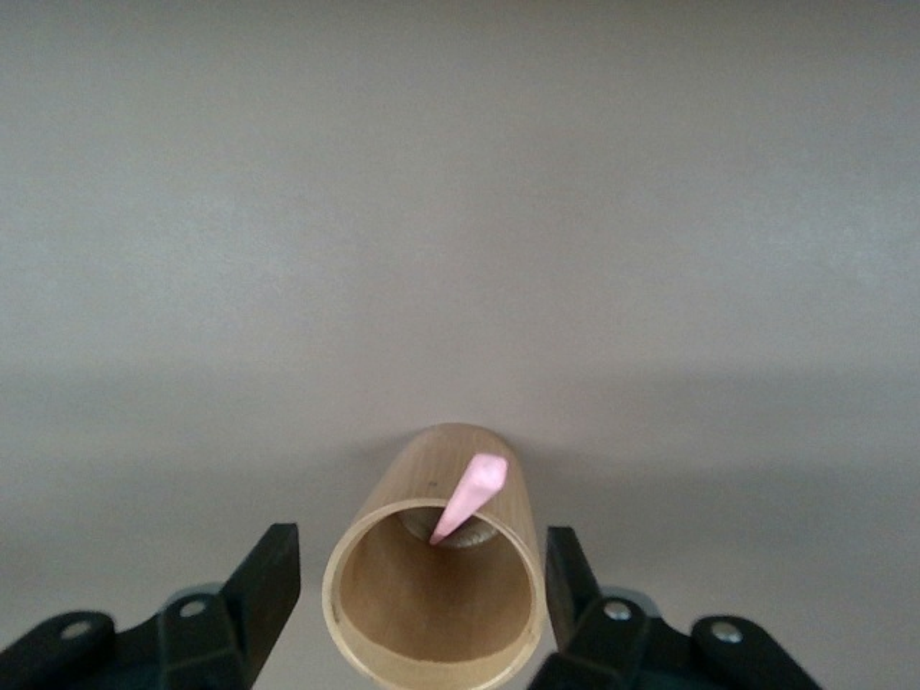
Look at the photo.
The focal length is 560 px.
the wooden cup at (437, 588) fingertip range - 13.0cm.
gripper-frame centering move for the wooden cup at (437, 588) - Left 0.1cm and down 7.4cm.
